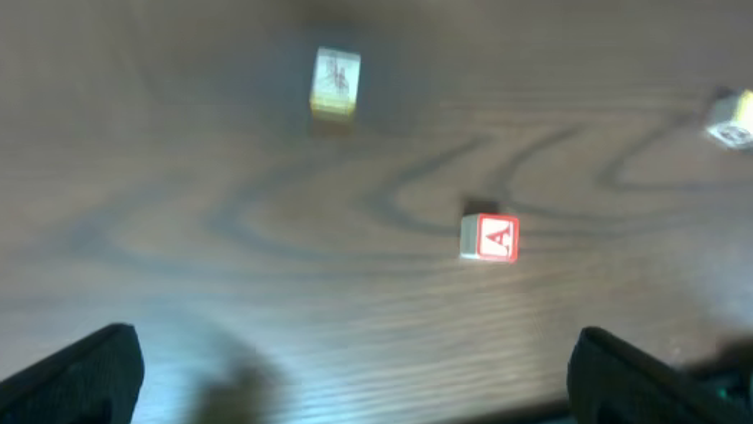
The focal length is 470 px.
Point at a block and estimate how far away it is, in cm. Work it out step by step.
Pixel: (489, 233)
Opposite edges: (460, 238), (518, 238)
Apparent size = 518 - 460 = 58 px
Real size: about 3.9 cm
Distance = focal length * real size / apparent size = 470 * 3.9 / 58 = 31.6 cm
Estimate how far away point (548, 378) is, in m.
0.34
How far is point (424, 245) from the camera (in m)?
0.34
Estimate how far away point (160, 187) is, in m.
0.32
